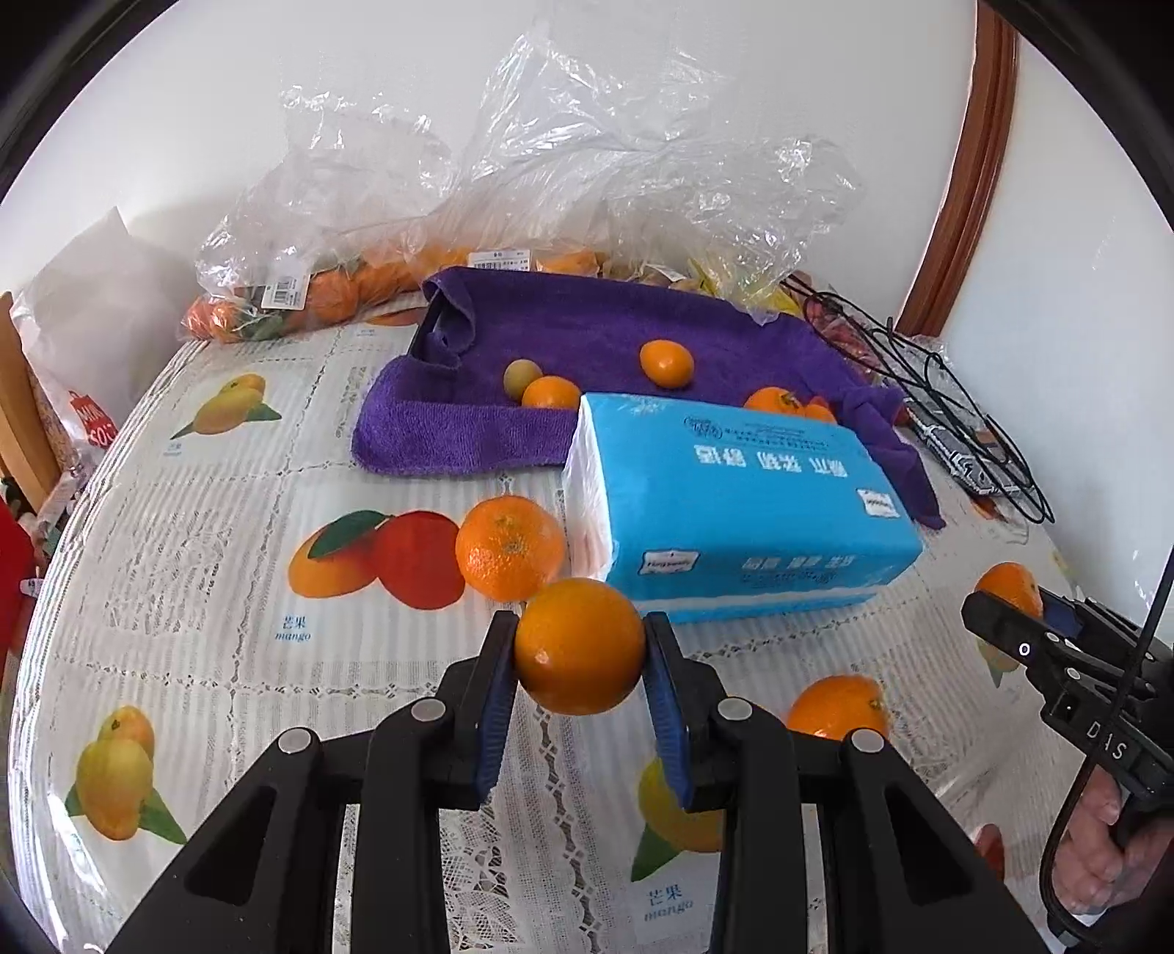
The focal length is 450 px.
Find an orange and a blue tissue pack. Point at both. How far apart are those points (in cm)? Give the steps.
Orange: pixel (580, 634), depth ≈ 9.6 cm
Blue tissue pack: pixel (711, 511), depth ≈ 14.9 cm
Difference across the image ≈ 5.2 cm
Depth difference = 14.9 − 9.6 = 5.3 cm
Total distance = √(difference across the image² + depth difference²) = √(5.2² + 5.3²) = 7.4 cm
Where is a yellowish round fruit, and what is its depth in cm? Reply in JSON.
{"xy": [690, 833], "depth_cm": 12.3}
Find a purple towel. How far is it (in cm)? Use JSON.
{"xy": [438, 412], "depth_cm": 19.6}
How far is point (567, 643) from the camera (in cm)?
9.5
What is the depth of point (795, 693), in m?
0.168
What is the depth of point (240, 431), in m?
0.219
